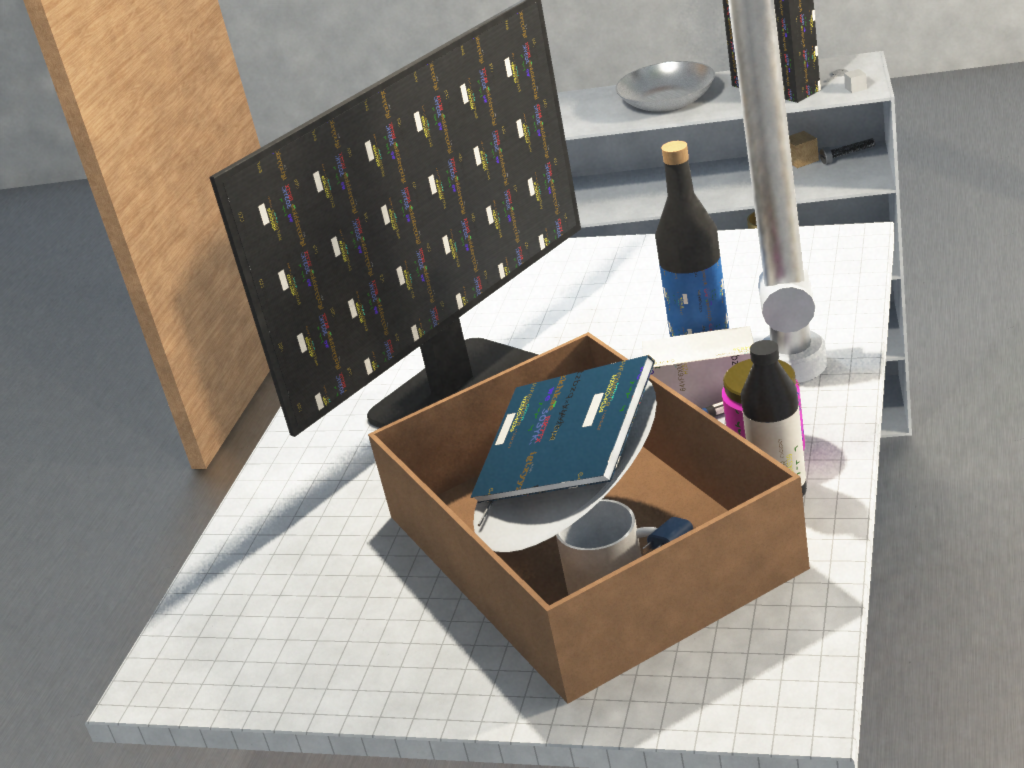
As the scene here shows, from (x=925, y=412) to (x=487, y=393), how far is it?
142.3 centimetres

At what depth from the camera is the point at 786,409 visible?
64.62 inches

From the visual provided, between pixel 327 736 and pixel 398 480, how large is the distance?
0.31m

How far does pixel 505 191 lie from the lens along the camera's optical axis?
6.488ft

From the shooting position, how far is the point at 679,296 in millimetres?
1895

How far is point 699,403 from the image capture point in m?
1.89

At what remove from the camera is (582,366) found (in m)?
1.87

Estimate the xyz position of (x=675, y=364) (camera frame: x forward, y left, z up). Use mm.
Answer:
(1857, -196, 23)

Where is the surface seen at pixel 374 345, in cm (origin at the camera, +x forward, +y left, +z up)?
(186.4, 16.6, 4.6)

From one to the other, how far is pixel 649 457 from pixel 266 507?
469 mm

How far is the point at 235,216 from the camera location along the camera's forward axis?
1658 millimetres

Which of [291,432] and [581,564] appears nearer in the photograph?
[581,564]

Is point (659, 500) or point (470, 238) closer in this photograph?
point (659, 500)

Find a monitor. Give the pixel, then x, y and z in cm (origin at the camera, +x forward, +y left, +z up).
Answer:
[403,221], at (185.1, 13.0, 19.5)

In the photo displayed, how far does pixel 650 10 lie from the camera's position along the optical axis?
4.28m

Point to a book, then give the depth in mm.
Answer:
[564,431], 1641 mm

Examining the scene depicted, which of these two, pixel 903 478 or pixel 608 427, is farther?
pixel 903 478

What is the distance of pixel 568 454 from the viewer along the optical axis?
1.61 metres

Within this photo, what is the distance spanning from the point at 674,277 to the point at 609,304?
27.1cm
